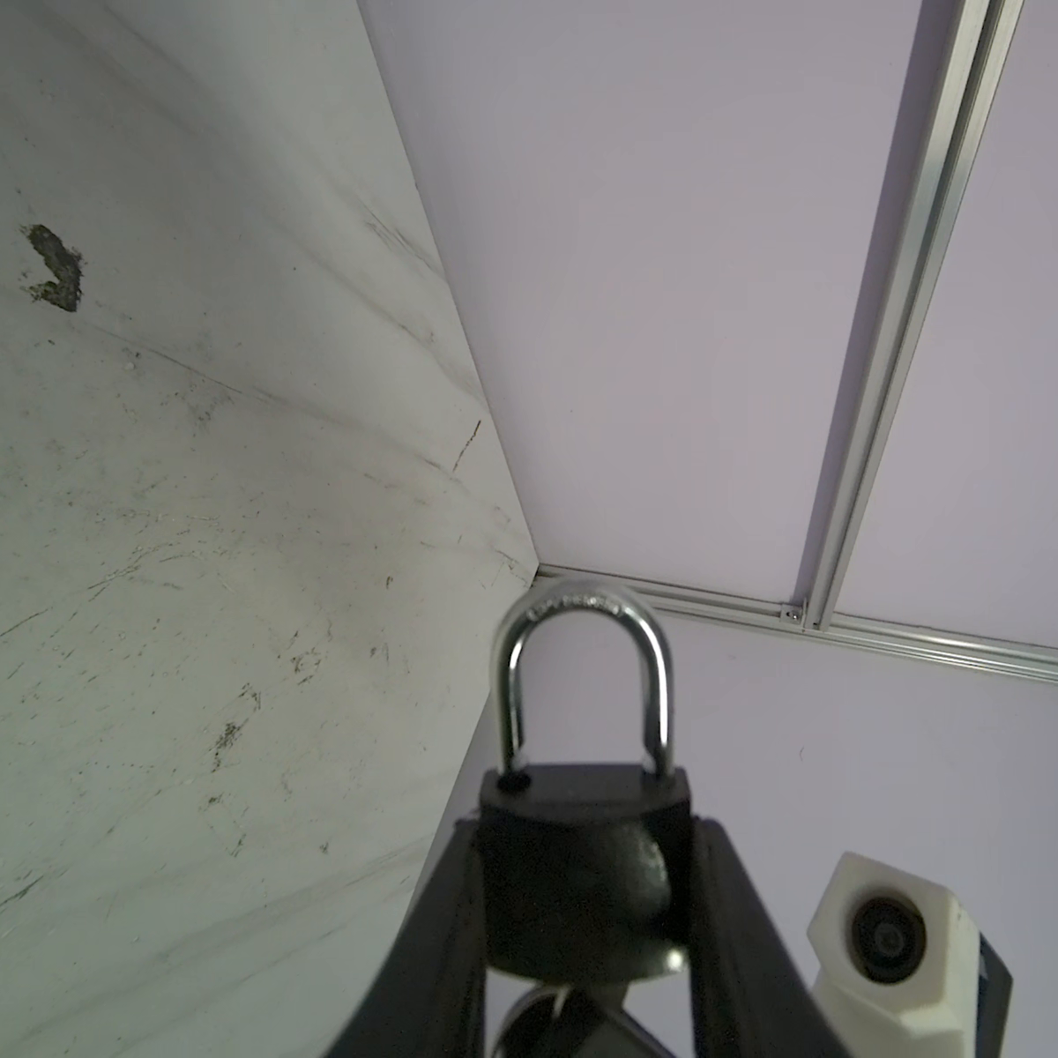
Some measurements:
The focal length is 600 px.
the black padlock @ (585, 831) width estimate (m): 0.031
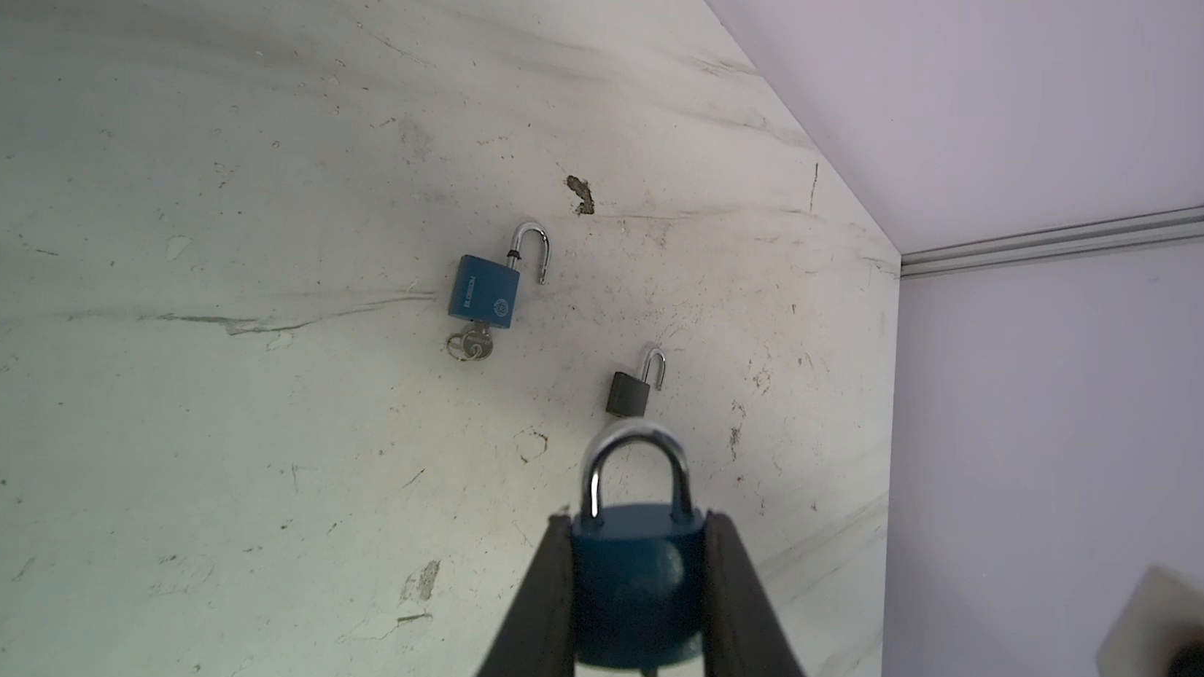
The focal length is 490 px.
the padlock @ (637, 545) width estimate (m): 0.023
